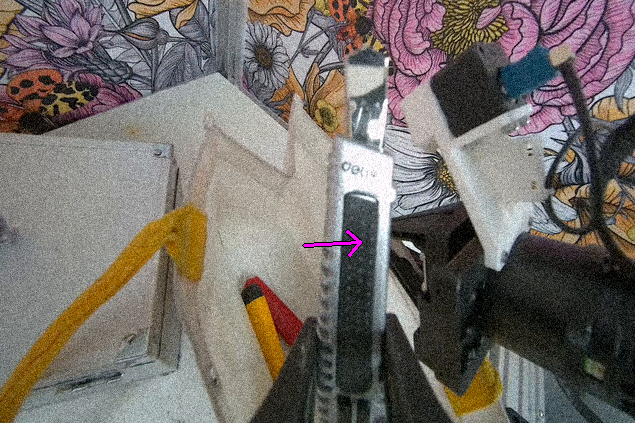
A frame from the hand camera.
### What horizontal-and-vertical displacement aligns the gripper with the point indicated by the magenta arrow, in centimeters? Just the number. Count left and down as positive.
(-0.3, -3.8)

